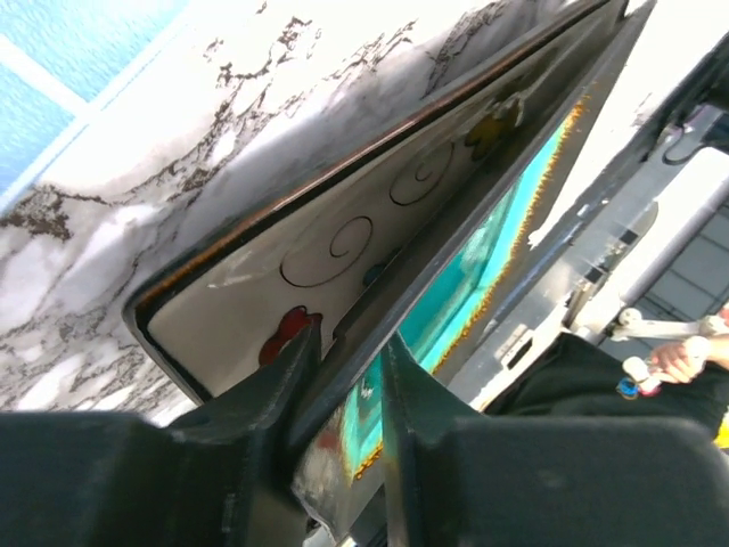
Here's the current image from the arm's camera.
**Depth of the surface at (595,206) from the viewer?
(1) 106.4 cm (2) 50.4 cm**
2

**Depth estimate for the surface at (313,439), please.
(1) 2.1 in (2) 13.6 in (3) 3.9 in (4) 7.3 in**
3

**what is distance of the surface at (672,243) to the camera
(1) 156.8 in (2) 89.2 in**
2

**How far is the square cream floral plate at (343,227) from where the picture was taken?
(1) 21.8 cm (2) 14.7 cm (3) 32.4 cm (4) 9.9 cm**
2

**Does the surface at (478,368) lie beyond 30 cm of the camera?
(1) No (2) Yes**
2

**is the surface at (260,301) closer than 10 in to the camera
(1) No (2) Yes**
2

